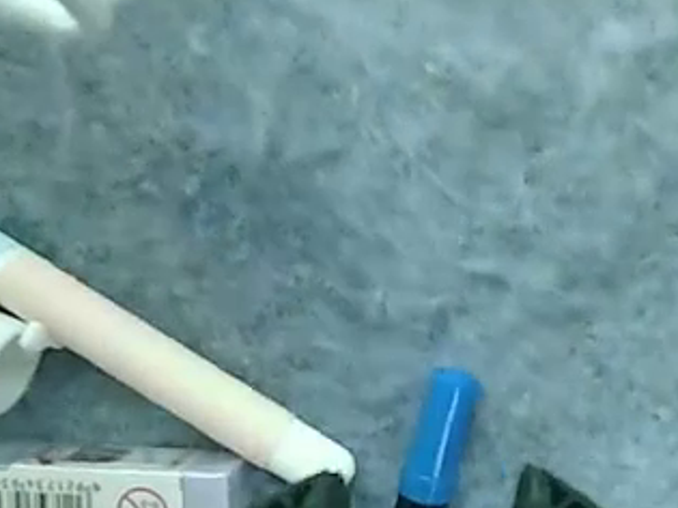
> Please estimate how far the spot at (x=209, y=261) lies from the spot at (x=552, y=319).
A) 5in B) 1in C) 3in
C) 3in
> Give the 3D distance separating the spot at (x=332, y=54) and the spot at (x=336, y=461).
A) 12in B) 3in C) 24in D) 6in
B) 3in
> Give an estimate of the distance between the spot at (x=465, y=196) and the spot at (x=37, y=113).
A) 2in B) 3in
B) 3in
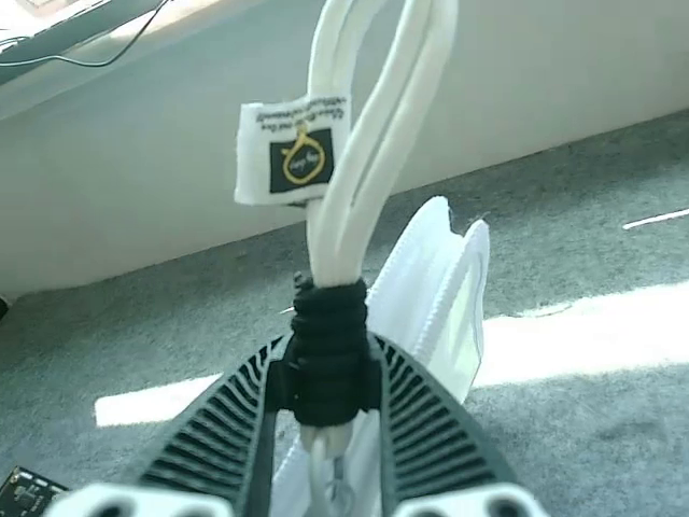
> Please estimate how far the spot at (x=55, y=206) lies from the spot at (x=251, y=33).
A) 10in B) 18in C) 5in D) 33in
B) 18in
> Give the 3D distance separating the spot at (x=108, y=323) and the spot at (x=590, y=453).
A) 66in B) 42in C) 26in D) 104in
C) 26in
> Give an estimate of the distance between the spot at (x=163, y=91) and the spot at (x=663, y=153).
A) 26in B) 64in C) 41in D) 16in
A) 26in
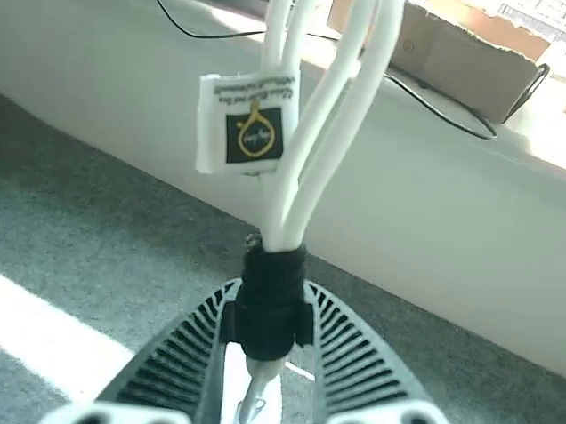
> Please estimate how far the spot at (x=467, y=179) lies from the spot at (x=126, y=199).
A) 34in B) 17in
B) 17in
> Give the 3D distance separating the spot at (x=326, y=303) and the spot at (x=442, y=259).
A) 29in B) 15in
B) 15in
> Give an estimate of the distance between the spot at (x=329, y=194) and the spot at (x=415, y=210).
4in.
